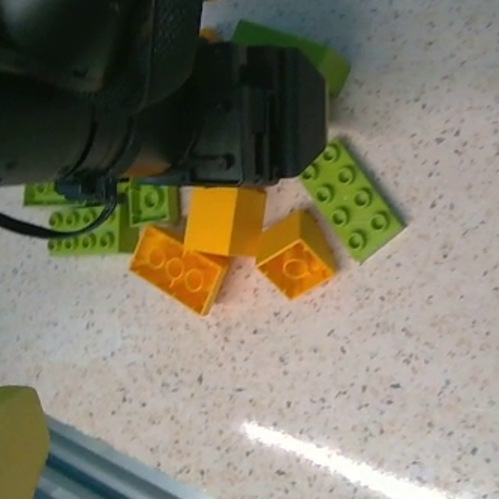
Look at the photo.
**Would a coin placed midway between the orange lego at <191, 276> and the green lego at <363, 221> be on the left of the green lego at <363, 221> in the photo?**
Yes

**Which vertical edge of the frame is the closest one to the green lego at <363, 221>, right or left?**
Right

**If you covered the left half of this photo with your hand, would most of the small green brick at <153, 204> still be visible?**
No

